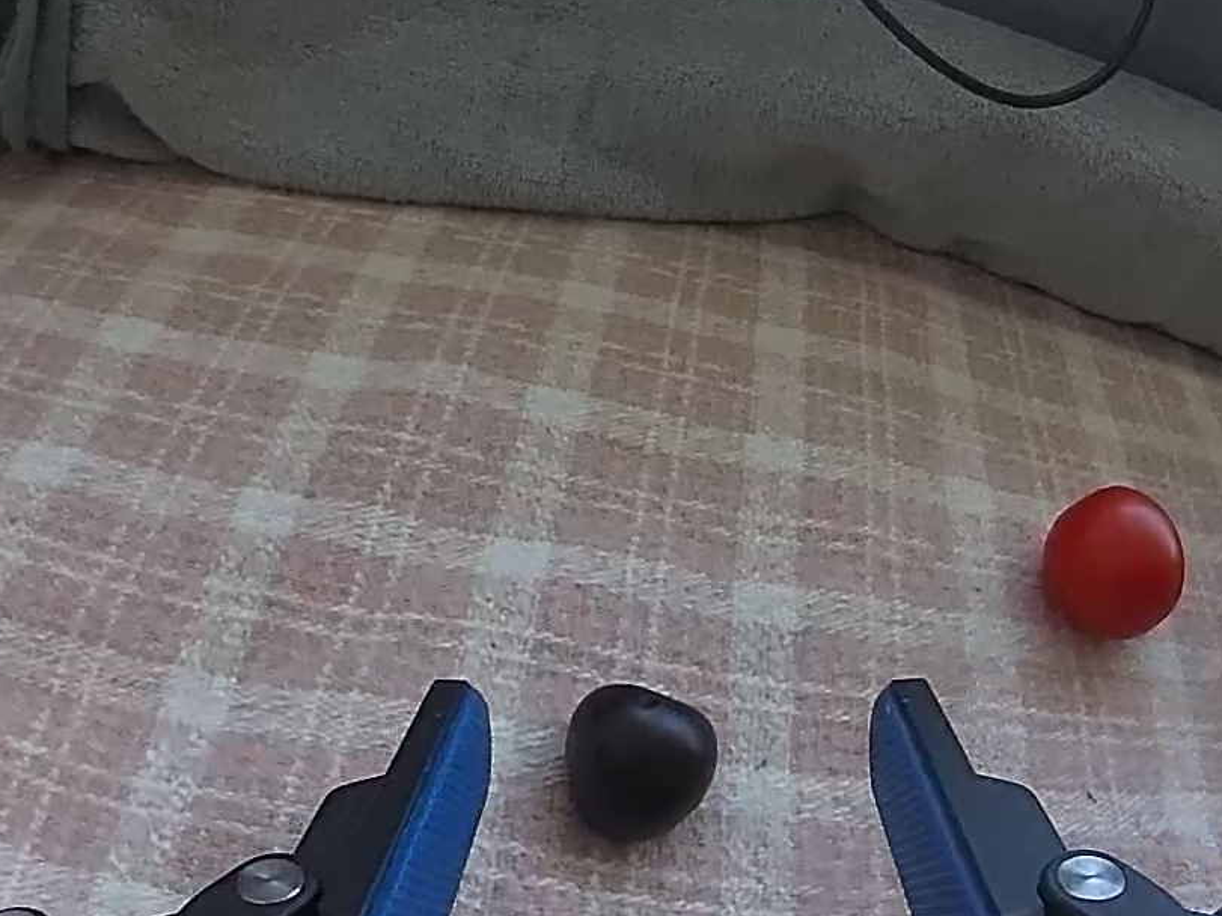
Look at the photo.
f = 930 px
(1) Suppose a haze effect is added that grows stronger toward the bottom of the picture; which of the red tomato @ 1114,558 or the dark fruit @ 636,749 looks hazier?
Solution: The dark fruit
(2) To stop the red tomato @ 1114,558 from being pushed sideways into the dark fruit @ 636,749, which side of the red tomato @ 1114,558 should a stopper go on, left or right, as the camera sees it?
Solution: Left
(3) In top-left-origin pixel coordinates, would checking whether the y of the dark fruit @ 636,749 is below the y of the red tomato @ 1114,558 numerically return true?
Solution: No
(4) With image x growing to the right, if the target is the red tomato @ 1114,558 and the gripper is at the dark fruit @ 636,749, is the error (target x minus gripper x) positive or negative?
Solution: Positive
